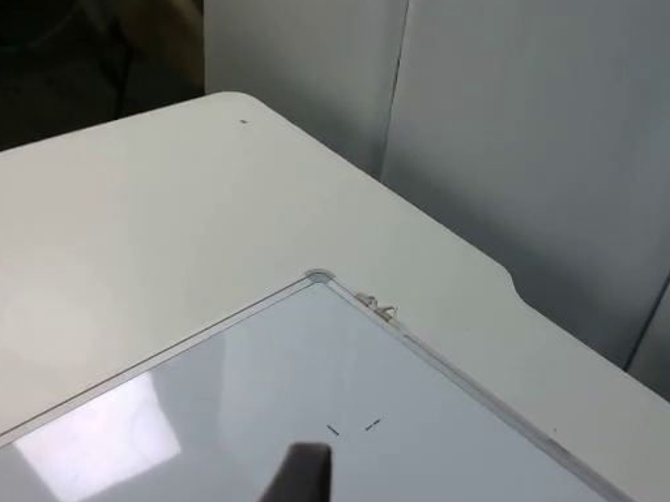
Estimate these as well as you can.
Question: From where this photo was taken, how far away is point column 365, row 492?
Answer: approximately 59.9cm

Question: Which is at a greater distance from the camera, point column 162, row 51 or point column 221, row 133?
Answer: point column 162, row 51

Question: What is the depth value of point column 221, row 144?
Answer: approximately 98.6cm

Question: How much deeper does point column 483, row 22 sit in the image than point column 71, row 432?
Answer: approximately 19.9cm

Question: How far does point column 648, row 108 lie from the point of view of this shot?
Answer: approximately 71.1cm

